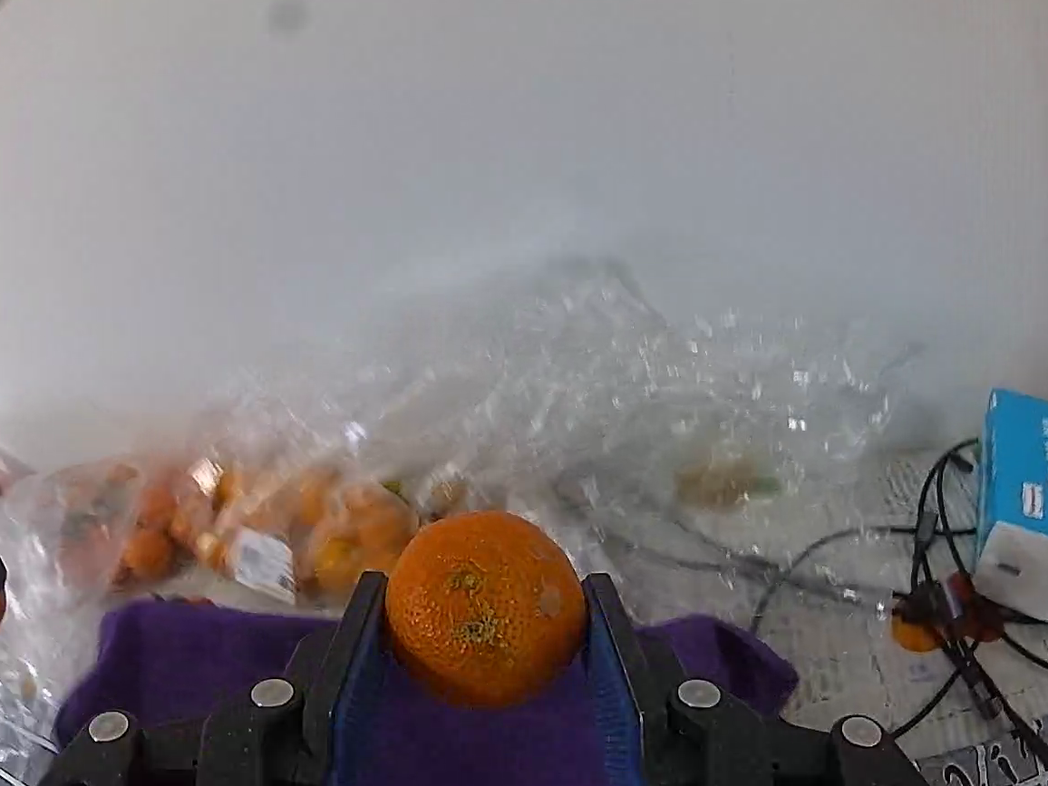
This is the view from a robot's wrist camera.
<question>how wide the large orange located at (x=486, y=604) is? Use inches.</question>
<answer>about 1.5 inches</answer>
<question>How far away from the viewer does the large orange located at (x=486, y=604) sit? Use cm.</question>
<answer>about 9.6 centimetres</answer>
